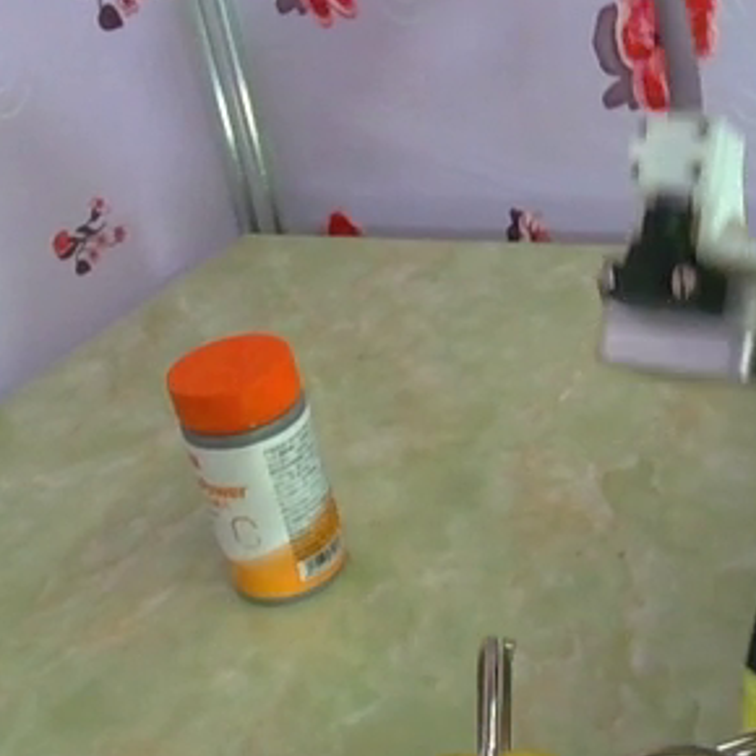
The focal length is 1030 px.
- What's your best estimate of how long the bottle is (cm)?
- 11.5 centimetres
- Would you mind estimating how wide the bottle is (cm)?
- 5.0 centimetres
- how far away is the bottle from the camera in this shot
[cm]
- 40.0 centimetres
